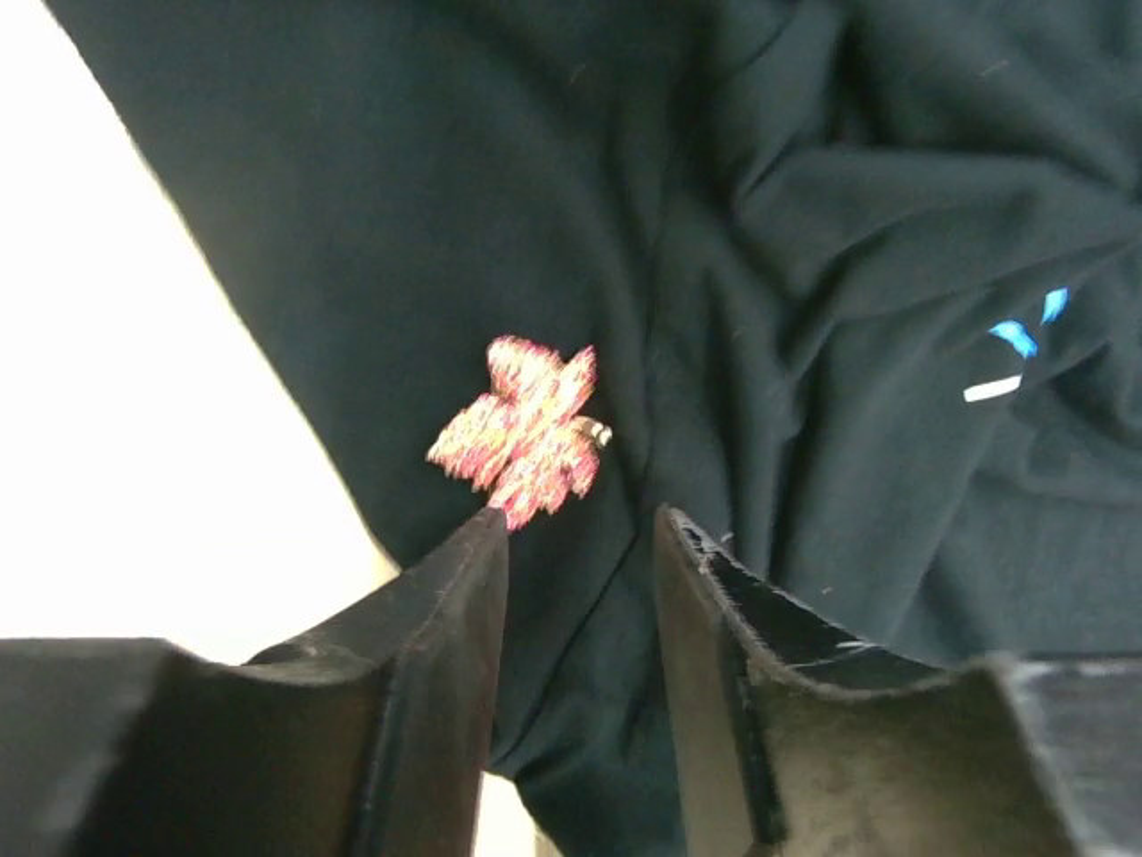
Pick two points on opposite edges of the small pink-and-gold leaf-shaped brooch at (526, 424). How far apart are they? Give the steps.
Actual size ≈ 3.3 cm
Edges: (478, 396), (598, 466)
Size in the image = √((598 − 478)² + (466 − 396)²) = 139 px
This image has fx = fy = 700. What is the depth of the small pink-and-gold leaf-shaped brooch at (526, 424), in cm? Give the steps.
Distance = focal length × actual size / size in the image = 700 × 3.3 / 139 = 16.6 cm
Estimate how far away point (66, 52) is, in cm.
12.3
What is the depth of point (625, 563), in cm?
17.4
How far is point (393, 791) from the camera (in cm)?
6.2
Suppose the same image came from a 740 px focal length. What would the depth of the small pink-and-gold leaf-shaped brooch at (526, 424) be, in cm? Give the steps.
Distance = focal length × actual size / size in the image = 740 × 3.3 / 139 = 17.6 cm
